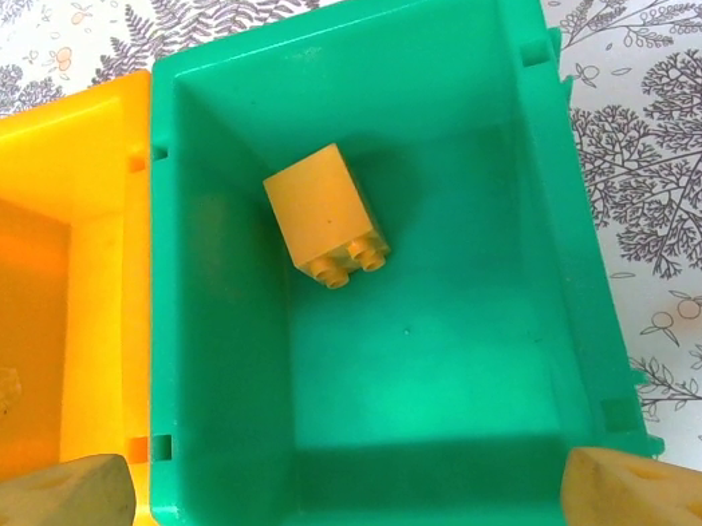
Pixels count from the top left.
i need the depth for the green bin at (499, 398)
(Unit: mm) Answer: About 187 mm
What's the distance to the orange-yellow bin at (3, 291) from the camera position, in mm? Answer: About 226 mm
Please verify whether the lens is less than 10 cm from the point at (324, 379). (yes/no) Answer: No
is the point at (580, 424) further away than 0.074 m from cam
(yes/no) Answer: Yes
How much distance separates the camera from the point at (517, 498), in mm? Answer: About 177 mm
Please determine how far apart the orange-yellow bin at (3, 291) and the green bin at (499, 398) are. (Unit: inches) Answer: About 8.4 in
